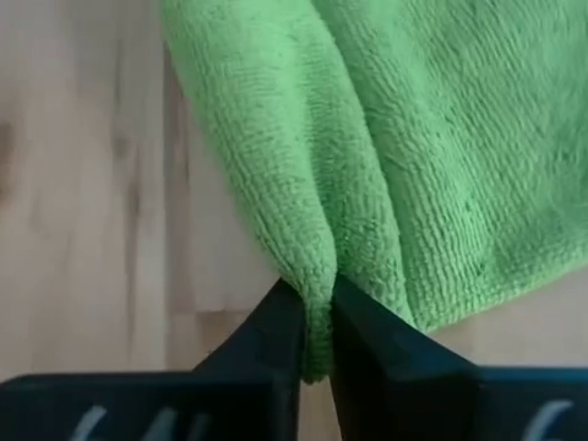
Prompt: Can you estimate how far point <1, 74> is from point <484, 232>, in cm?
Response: Around 17.4 centimeters, point to point.

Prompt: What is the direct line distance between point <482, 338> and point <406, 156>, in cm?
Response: ~5.7 centimeters

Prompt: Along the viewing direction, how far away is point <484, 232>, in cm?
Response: Maybe 12.1 centimeters.

